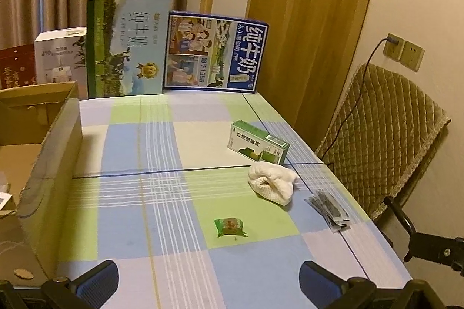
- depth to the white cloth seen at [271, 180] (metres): 0.44
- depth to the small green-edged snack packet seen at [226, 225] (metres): 0.40
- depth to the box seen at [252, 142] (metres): 0.52
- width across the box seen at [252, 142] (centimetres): 6
